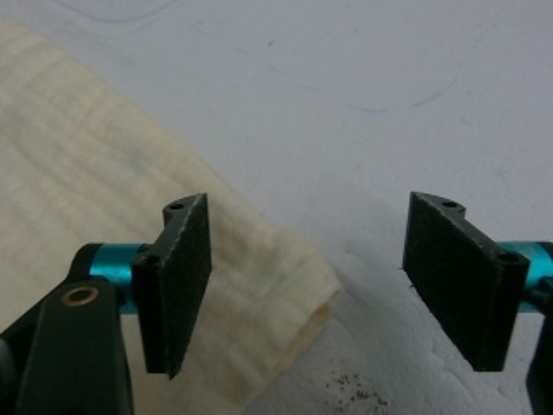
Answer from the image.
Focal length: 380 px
From this vantage point, how far off is point 249,73?
6.3 in
Of the two, point 346,18 and point 451,389, which is closest to the camera?
point 451,389
Depth reading at point 178,92?
6.1 in
What's the difference between how far point 441,172 is and how far point 379,384 is from the camera?
1.3 in
need distance point 346,18 to point 322,73
1.6 in
How distant is point 178,92 from point 379,384?
5.0 in
In the actual world, point 441,172 is how far from point 451,389?
2.8 in
Estimate how far from the lens point 322,73 is.
6.2 in
